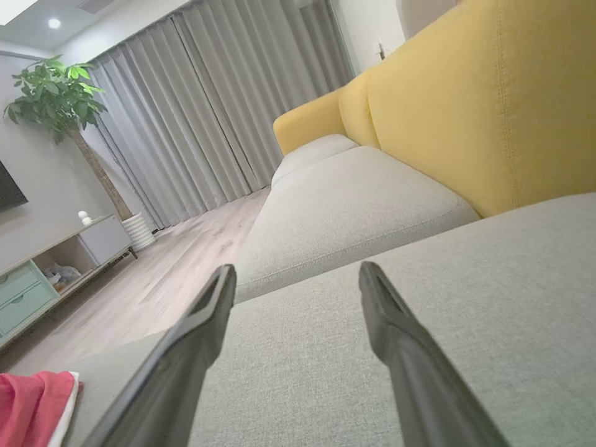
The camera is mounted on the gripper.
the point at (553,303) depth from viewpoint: 25.2 centimetres
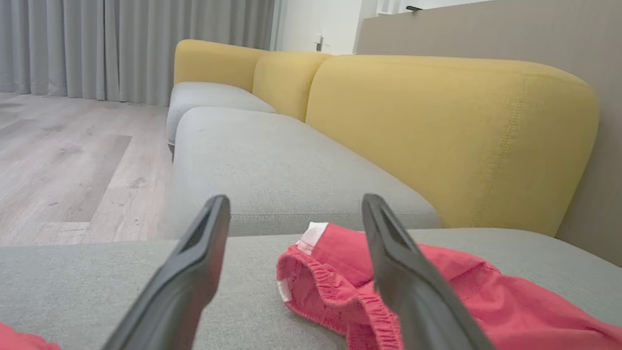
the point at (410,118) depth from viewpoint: 96.0 centimetres
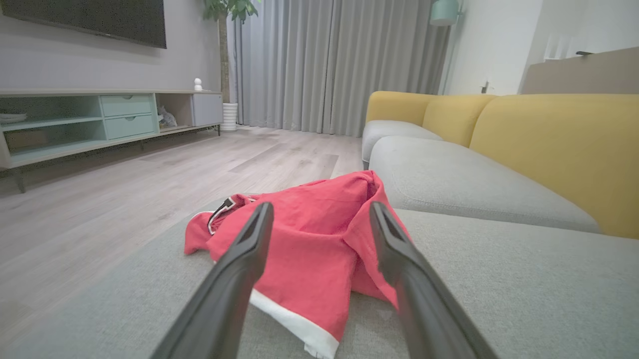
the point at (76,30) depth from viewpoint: 148.9 centimetres
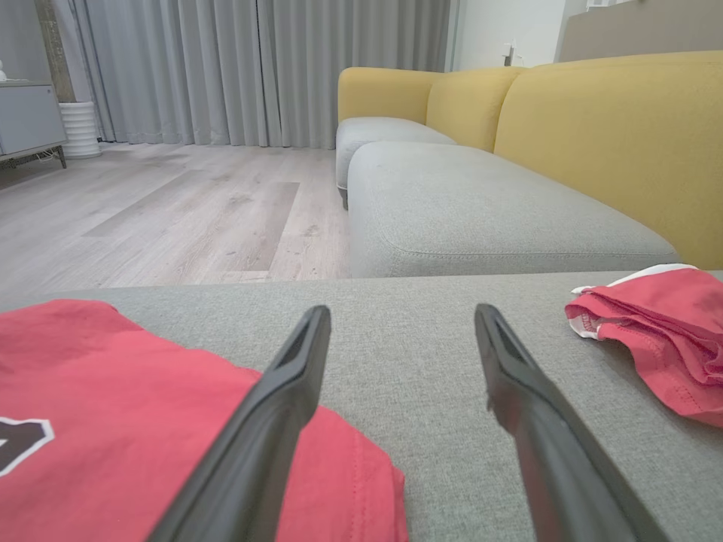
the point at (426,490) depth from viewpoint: 16.3 centimetres
